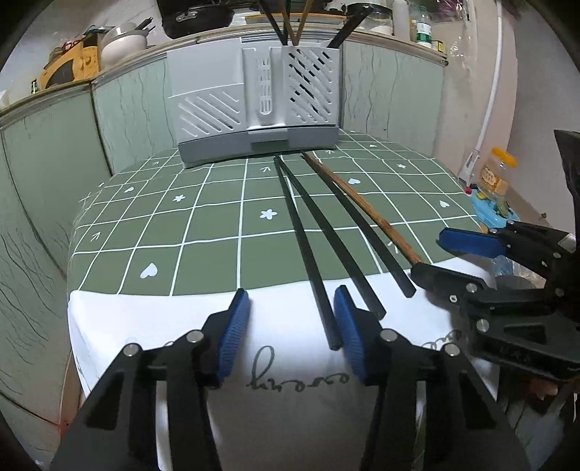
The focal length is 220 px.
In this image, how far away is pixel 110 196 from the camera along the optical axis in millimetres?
237

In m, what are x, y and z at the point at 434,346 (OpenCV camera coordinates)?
(0.079, 0.058, 0.093)

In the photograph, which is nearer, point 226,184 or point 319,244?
point 319,244

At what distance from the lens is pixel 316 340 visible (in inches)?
4.25

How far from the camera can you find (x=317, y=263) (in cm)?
14.9

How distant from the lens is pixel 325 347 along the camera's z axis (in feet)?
0.34

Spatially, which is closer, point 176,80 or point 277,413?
point 277,413

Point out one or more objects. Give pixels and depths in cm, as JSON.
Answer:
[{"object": "green checked tablecloth", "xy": [203, 232], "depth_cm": 17.6}, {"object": "utensil holder", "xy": [257, 105], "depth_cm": 26.3}]

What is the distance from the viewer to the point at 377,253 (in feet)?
0.51

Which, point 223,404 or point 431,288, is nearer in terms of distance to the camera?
point 223,404

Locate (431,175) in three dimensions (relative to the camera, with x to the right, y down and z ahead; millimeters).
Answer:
(205, -93, 264)

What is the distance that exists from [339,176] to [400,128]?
2.139 feet

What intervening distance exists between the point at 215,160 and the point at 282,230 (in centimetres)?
18.6

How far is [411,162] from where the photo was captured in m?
0.30

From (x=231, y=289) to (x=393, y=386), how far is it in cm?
10.9

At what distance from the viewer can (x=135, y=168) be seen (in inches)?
12.22

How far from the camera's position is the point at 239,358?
0.327 ft

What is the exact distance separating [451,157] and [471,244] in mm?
790
